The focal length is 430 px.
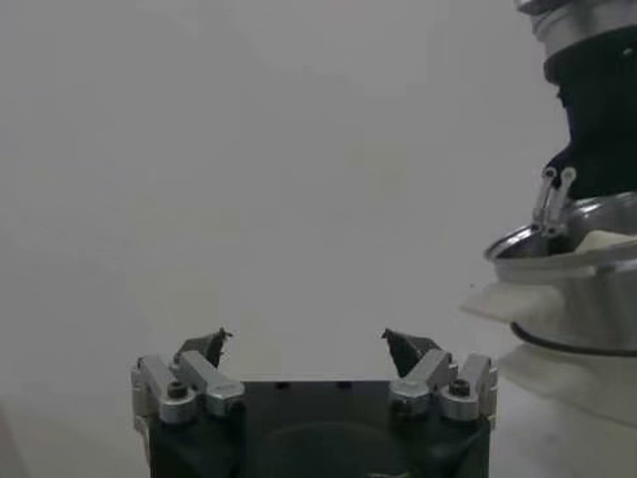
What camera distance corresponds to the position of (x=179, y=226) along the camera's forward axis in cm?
53.0

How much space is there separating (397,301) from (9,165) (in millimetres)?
527

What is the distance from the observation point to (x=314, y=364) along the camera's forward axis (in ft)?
1.907

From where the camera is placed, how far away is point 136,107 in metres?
0.513

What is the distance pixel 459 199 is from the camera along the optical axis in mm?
626

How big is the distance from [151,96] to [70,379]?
1.202 ft

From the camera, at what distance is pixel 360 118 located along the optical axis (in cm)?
58.3

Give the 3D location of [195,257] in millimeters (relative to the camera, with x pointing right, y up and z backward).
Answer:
(-158, -24, -535)

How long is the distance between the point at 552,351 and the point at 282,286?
0.322 m

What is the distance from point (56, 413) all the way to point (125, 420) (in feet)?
0.275

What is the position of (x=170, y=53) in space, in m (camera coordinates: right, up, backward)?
(-0.184, 0.229, -0.519)

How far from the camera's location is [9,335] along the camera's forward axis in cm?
48.7

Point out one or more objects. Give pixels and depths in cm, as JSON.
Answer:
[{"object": "steamer", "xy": [606, 281], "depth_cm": 29.0}]

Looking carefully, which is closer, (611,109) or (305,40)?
(611,109)

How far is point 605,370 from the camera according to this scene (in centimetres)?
30.6

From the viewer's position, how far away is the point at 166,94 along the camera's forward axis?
520 mm

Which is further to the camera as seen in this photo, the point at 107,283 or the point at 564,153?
the point at 107,283
